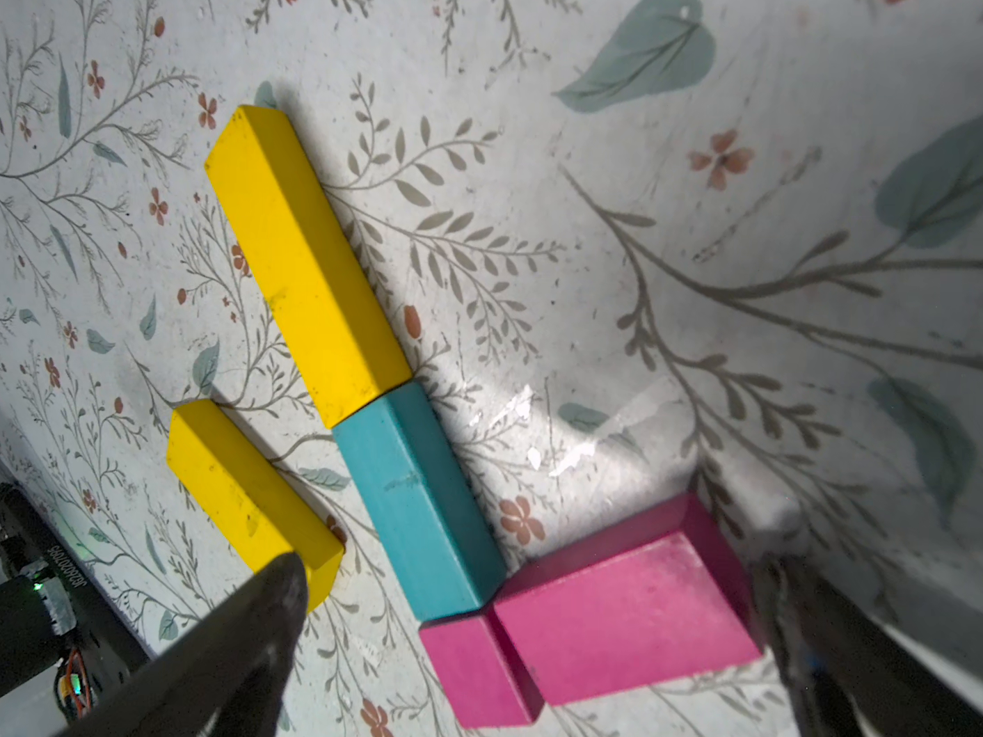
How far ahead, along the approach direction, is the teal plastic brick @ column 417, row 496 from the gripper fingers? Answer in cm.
Around 3.2 cm
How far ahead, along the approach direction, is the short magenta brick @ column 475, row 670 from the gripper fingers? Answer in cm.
Around 1.3 cm
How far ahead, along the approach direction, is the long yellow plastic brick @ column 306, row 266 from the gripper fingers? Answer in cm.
Around 6.3 cm
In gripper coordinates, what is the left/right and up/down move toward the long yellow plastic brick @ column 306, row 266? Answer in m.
0.070 m to the left, then 0.039 m up
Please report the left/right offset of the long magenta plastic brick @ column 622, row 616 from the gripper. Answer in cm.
1.7 cm to the right
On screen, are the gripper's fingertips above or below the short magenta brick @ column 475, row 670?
Above
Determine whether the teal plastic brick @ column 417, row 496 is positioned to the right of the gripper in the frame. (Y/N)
N
